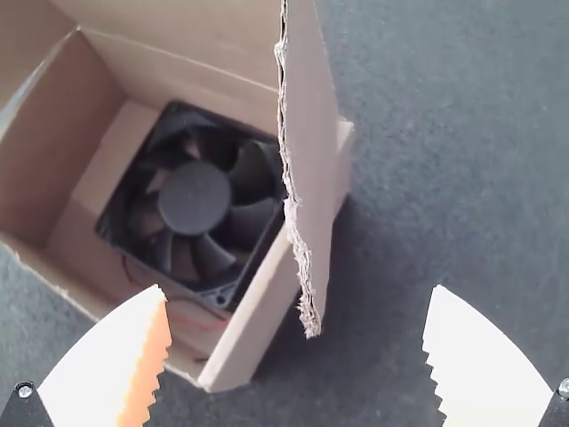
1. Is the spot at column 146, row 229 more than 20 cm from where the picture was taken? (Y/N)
Y
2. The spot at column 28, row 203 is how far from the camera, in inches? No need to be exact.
10
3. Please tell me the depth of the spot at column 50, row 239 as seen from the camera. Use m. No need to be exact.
0.30
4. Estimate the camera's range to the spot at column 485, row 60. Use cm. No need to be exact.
31
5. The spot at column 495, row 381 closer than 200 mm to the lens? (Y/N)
Y
